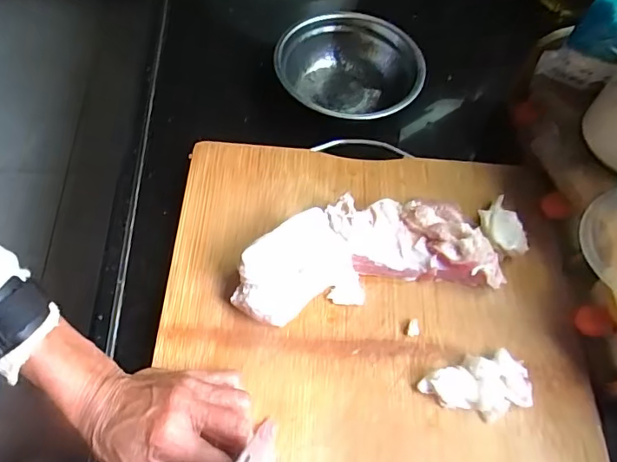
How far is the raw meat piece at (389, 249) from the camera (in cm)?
39.8
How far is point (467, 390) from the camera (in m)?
0.353
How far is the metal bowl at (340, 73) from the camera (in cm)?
52.8
